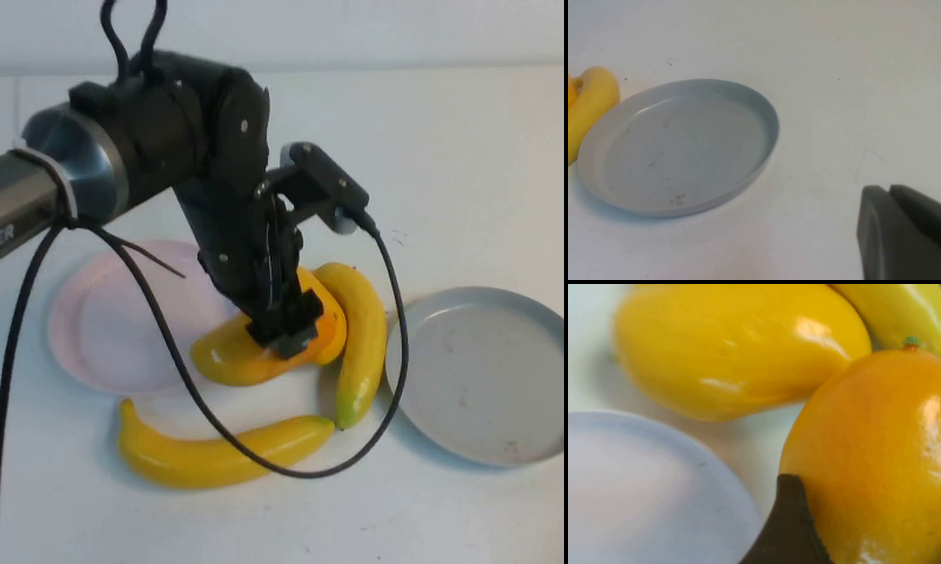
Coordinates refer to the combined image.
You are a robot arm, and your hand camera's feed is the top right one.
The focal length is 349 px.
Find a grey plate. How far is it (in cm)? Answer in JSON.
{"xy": [679, 146], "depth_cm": 34.3}
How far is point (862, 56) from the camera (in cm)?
44.5
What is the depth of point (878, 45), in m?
0.463
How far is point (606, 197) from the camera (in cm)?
29.4
